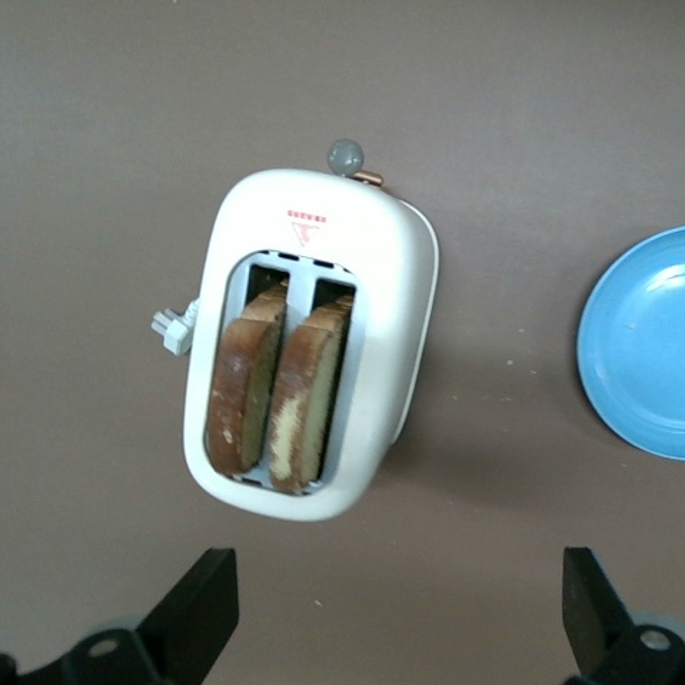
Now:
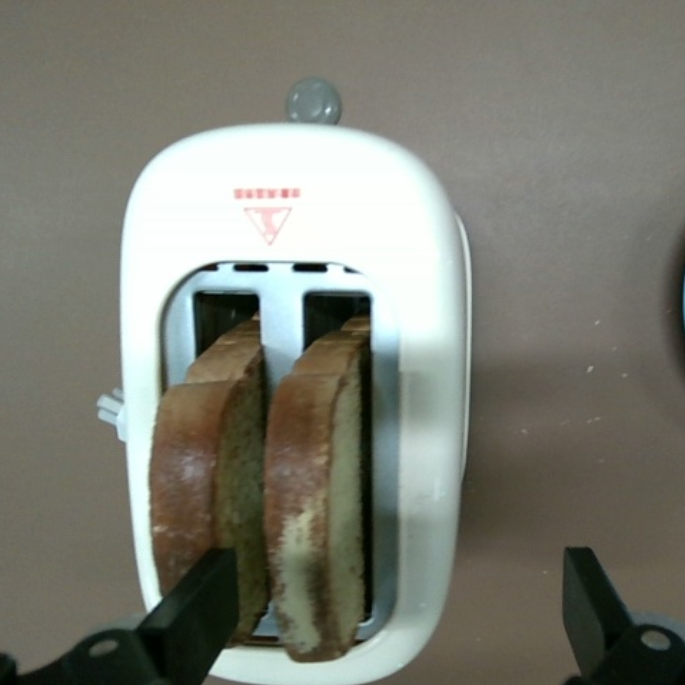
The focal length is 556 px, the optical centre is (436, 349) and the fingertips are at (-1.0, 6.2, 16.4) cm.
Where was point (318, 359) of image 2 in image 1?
[318, 319]
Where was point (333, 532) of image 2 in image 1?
[309, 418]
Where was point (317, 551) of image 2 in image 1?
[299, 421]
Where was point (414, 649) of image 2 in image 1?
[342, 505]
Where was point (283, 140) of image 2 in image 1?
[322, 186]
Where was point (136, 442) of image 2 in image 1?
[198, 346]
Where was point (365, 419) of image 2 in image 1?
[339, 360]
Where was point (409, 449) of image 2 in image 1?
[361, 384]
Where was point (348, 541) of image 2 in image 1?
[315, 428]
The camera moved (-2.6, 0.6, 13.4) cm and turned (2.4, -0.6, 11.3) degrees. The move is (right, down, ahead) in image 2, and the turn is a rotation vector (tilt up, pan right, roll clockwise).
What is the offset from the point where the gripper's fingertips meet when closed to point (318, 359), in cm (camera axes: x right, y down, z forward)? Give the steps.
Same point in image 1: (318, 319)
Lens distortion: small
With the camera's turn undone = (318, 319) rotated by (-2.4, 0.6, -11.3) degrees = (323, 365)
Shift in y = 365 − 359 = 6 px, too small to triangulate
Estimated depth ≈ 18.6 cm
Right of the camera = (x − centre x) × depth / focal length = (318 − 436) × 18.6 / 556 = -3.9 cm
Down from the camera = (y − centre y) × depth / focal length = (359 − 349) × 18.6 / 556 = 0.3 cm
From the fingertips = (right, down, depth) − fingertips = (-3.9, 0.3, 18.6) − (-1.0, 6.2, 16.4) = (-2.9, -5.9, 2.2) cm
Between the fingers? no
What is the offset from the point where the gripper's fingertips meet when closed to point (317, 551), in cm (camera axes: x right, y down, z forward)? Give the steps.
Same point in image 1: (299, 421)
Lens distortion: small
With the camera's turn undone = (299, 421) rotated by (-2.4, 0.6, -11.3) degrees = (323, 470)
Shift in y = 470 − 551 = -81 px
Pixels from centre = 470 − 349 = 121 px
Depth = (focal length × move down − pixels from centre × move ahead) / shift = (556 × 0.6 − 121 × 13.4) / (-81) = (333.6 − 1621.4) / (-81) = -1287.8 / (-81) = 15.9 cm
Right of the camera = (x − centre x) × depth / focal length = (317 − 436) × 15.9 / 556 = -3.4 cm
Down from the camera = (y − centre y) × depth / focal length = (551 − 349) × 15.9 / 556 = 5.8 cm
From the fingertips = (right, down, depth) − fingertips = (-3.4, 5.8, 15.9) − (-1.0, 6.2, 16.4) = (-2.4, -0.4, -0.5) cm
Between the fingers? maybe
